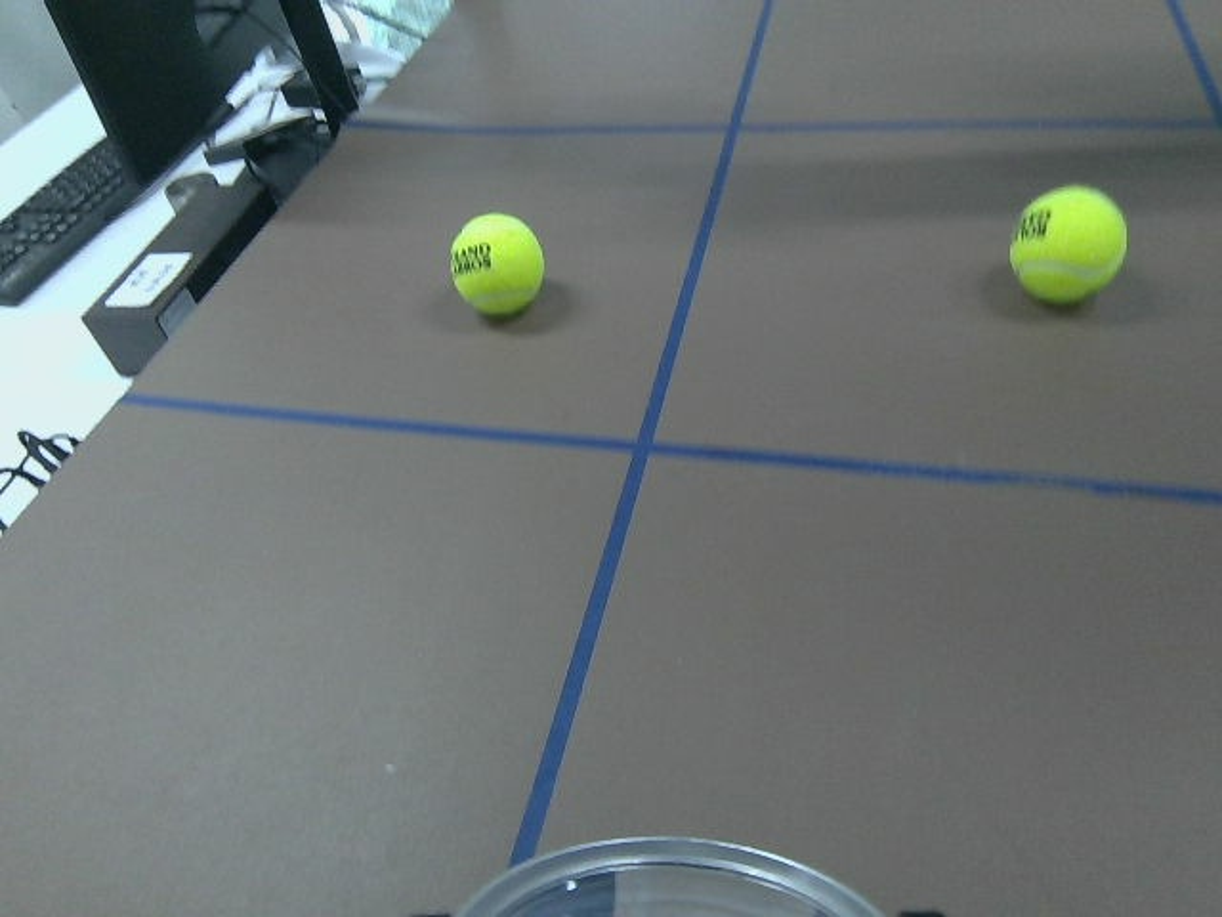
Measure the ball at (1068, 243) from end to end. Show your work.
Actual size ≈ 7.5 cm
Edges: (1068, 186), (1068, 304)
Size in the image = 304 - 186 = 118 px
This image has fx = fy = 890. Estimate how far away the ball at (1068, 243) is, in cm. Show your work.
Depth = focal length × actual size / size in the image = 890 × 7.5 / 118 = 56.6 cm
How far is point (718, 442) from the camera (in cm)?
55.0
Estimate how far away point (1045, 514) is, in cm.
48.2
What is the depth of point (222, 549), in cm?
53.7
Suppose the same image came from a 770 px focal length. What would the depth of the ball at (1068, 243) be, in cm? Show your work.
Depth = focal length × actual size / size in the image = 770 × 7.5 / 118 = 48.9 cm
